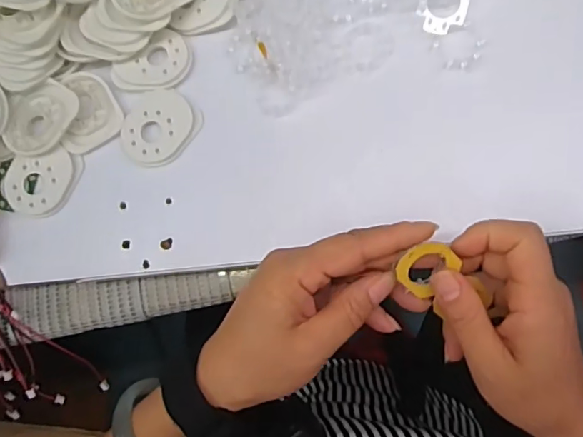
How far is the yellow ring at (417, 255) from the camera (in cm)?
28.2
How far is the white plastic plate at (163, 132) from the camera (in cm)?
36.2
